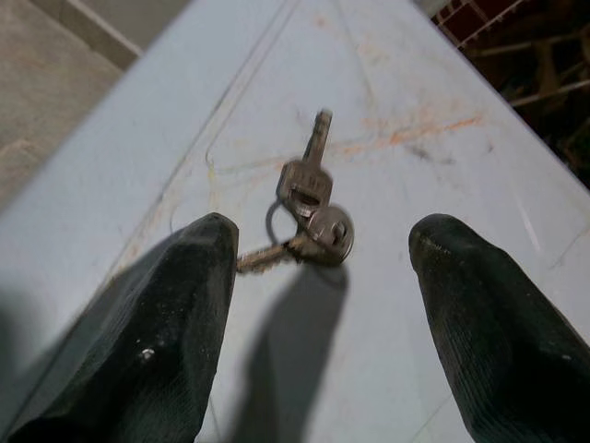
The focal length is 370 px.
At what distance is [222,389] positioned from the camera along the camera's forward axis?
9.4 cm

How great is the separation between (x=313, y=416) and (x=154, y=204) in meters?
0.075

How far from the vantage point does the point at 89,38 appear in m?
0.861

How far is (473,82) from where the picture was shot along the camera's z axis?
0.809 feet

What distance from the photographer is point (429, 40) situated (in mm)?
232

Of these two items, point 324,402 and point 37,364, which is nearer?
point 37,364

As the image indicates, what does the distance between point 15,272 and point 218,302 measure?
0.044 m

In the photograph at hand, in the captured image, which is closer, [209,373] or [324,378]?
[209,373]

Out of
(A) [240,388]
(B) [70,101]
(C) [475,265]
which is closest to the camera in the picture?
(C) [475,265]

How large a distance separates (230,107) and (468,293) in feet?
0.310

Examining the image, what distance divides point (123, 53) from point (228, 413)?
0.952 m

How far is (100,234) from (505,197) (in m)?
0.217

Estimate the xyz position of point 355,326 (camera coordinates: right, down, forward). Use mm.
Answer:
(22, 38, 126)

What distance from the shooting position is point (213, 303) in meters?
0.084

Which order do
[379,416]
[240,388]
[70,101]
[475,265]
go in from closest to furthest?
[475,265], [240,388], [379,416], [70,101]

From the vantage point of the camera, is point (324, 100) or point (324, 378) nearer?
point (324, 378)

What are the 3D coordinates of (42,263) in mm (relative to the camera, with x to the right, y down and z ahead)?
(-55, 11, 83)

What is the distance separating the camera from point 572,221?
10.53 inches

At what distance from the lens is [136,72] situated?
0.373 ft

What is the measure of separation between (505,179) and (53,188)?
234 mm

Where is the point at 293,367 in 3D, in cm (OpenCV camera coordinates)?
(0.1, 4.5, 10.8)

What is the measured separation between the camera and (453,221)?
94 mm

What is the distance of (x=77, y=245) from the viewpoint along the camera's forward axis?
0.289 ft
